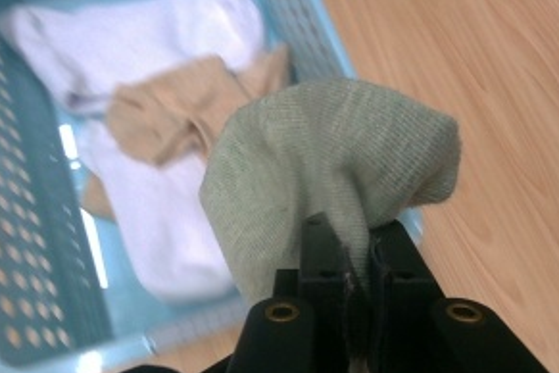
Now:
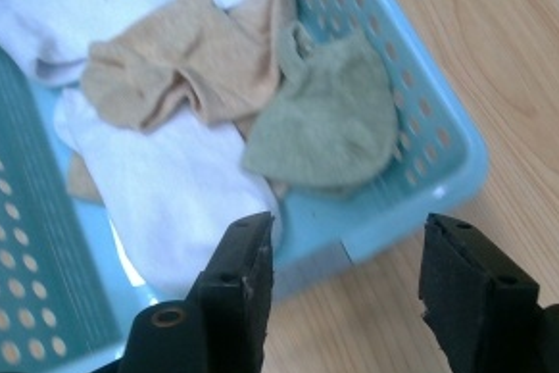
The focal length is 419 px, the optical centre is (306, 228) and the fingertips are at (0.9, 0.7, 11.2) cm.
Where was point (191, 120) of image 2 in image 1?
[197, 162]
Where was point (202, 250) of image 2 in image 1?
[197, 269]
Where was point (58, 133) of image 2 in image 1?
[80, 156]
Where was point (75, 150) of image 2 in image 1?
[95, 173]
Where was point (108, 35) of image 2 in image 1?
[132, 79]
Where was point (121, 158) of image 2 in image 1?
[137, 186]
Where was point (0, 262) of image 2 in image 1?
[26, 260]
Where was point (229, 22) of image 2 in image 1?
[236, 85]
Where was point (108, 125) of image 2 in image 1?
[127, 157]
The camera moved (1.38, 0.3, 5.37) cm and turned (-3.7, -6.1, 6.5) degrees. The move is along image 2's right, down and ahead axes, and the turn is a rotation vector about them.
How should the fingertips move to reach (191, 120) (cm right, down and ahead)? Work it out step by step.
Match in image 1: (197, 162)
Lens distortion: small
Corrected for the turn = (197, 162) rotated by (3.7, 6.1, -6.5) degrees = (234, 146)
Shift in x = 234 - 191 = 43 px
Pixels from centre = 234 - 306 = -72 px
Depth = (focal length * move right - pixels from centre * move ahead) / shift = (419 * 1.38 - (-72) * 5.37) / 43 = (578.22 - (-386.64)) / 43 = 964.86 / 43 = 22.4 cm
Right of the camera = (x - centre x) * depth / focal length = (191 - 306) * 22.4 / 419 = -6.1 cm
Down from the camera = (y - centre y) * depth / focal length = (120 - 228) * 22.4 / 419 = -5.8 cm
Offset = (right, down, depth) - fingertips = (-6.1, -5.8, 22.4) - (0.9, 0.7, 11.2) = (-7.0, -6.5, 11.2) cm
Between the fingers? no
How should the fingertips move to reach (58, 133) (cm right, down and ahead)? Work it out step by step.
Match in image 1: (80, 156)
Lens distortion: small
Corrected for the turn = (80, 156) rotated by (3.7, 6.1, -6.5) degrees = (125, 155)
Shift in x = 125 - 58 = 67 px
Pixels from centre = 125 - 306 = -181 px
Depth = (focal length * move right - pixels from centre * move ahead) / shift = (419 * 1.38 - (-181) * 5.37) / 67 = (578.22 - (-971.97)) / 67 = 1550.19 / 67 = 23.1 cm
Right of the camera = (x - centre x) * depth / focal length = (58 - 306) * 23.1 / 419 = -13.7 cm
Down from the camera = (y - centre y) * depth / focal length = (133 - 228) * 23.1 / 419 = -5.2 cm
Offset = (right, down, depth) - fingertips = (-13.7, -5.2, 23.1) - (0.9, 0.7, 11.2) = (-14.6, -5.9, 11.9) cm
Between the fingers? no
